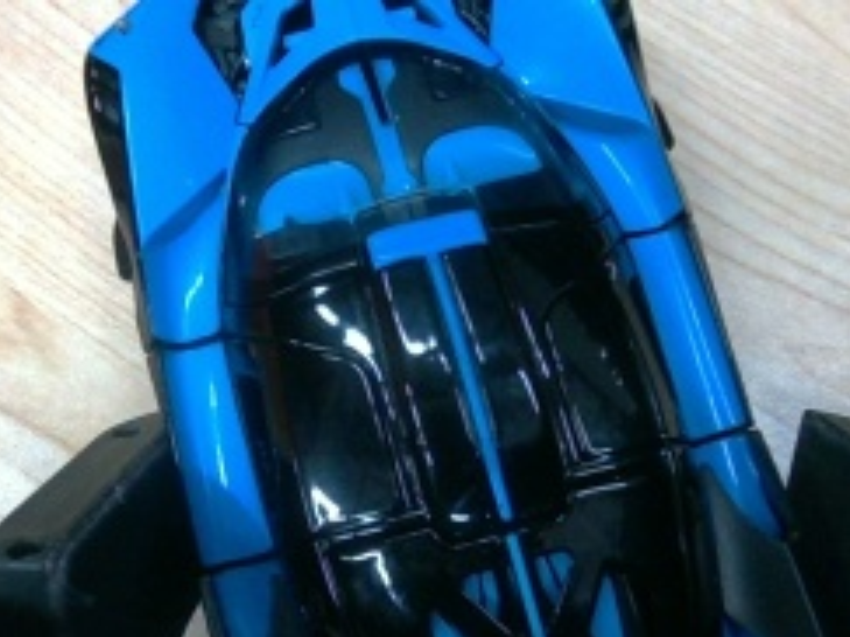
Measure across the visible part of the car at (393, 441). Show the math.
Actual span ≈ 5.5 cm
Endpoints: (182, 486), (733, 370)
Span in pixels = √((733 - 182)² + (486 - 370)²) = 563 px
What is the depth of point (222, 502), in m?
0.072
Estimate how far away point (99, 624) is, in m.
0.065
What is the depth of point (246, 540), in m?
0.071
